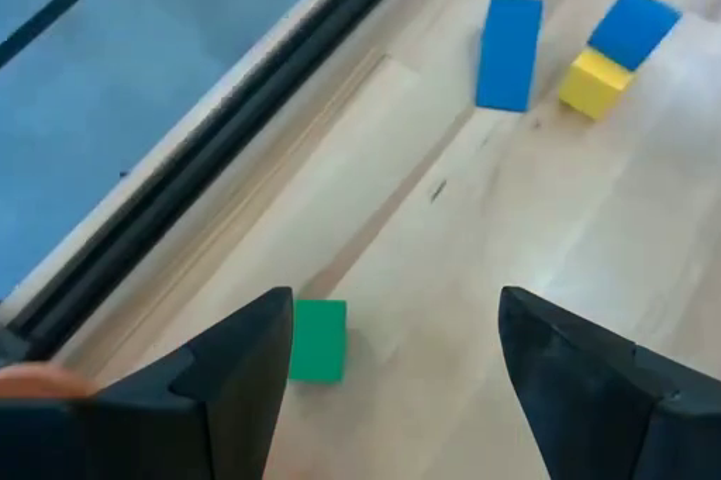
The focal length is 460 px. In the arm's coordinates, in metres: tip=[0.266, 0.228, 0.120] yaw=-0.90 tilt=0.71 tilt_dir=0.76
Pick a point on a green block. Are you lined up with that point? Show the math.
Green block: pixel (318, 341)
Where the gripper would land if it went straight down: (402, 358)
Error right in the picture ≈ -0.038 m
Error up in the picture ≈ 0.006 m
Picture right, in the arm's axes = (cos(yaw), sin(yaw)) = (cos(-0.90), sin(-0.90)) = (0.622, -0.783)
Picture up, in the arm's axes = (-sin(yaw), cos(yaw)) = (0.783, 0.622)
Move = error right × picture right + error up × picture up = -0.038 × (0.622, -0.783) + 0.006 × (0.783, 0.622) = (-0.019, 0.033) m
New position = tip + move = (0.266, 0.228) + (-0.019, 0.033) = (0.247, 0.261) m
Distance to move = √((-0.019)² + 0.033²) = 0.038 m
Lined up (within 0.02 m)? 0.038 ≥ 0.02, so no
